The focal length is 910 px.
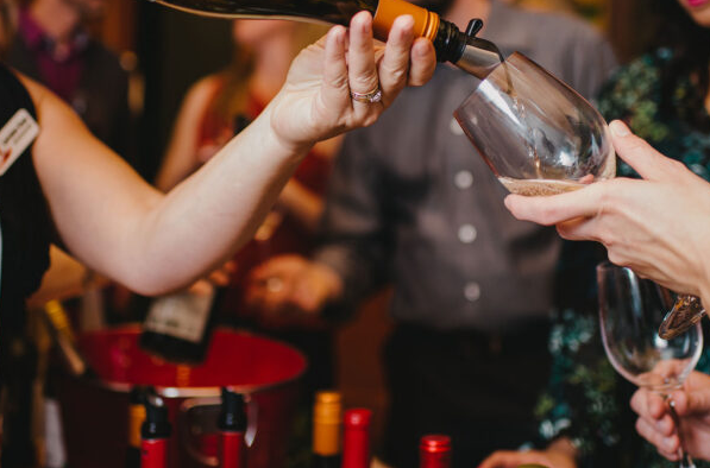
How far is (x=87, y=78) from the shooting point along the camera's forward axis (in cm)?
283

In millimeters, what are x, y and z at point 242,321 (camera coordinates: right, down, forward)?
(-292, 225, 2370)

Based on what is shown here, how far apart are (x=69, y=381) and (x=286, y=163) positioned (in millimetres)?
420

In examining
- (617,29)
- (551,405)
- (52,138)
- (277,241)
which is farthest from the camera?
(617,29)

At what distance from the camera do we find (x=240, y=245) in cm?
110

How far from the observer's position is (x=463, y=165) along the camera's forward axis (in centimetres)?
242

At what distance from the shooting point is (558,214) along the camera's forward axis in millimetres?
824

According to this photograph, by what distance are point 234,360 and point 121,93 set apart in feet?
5.73

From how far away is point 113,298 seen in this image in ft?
9.80

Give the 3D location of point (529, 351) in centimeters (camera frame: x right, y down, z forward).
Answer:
(45, 30, 235)

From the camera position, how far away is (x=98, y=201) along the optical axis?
116cm

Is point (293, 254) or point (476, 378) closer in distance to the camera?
point (476, 378)

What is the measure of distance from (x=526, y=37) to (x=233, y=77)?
103 cm

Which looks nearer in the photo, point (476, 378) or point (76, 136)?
point (76, 136)

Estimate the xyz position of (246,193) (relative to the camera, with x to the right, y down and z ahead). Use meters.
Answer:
(-0.12, -0.05, 1.03)

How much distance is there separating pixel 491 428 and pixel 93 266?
4.70ft

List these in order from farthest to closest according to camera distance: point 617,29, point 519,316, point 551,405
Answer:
1. point 617,29
2. point 519,316
3. point 551,405

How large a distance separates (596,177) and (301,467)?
677 mm

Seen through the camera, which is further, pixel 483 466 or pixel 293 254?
pixel 293 254

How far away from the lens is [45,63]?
2.72m

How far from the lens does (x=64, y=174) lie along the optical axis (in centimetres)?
117

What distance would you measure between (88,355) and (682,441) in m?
0.87

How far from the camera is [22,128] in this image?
1.14m
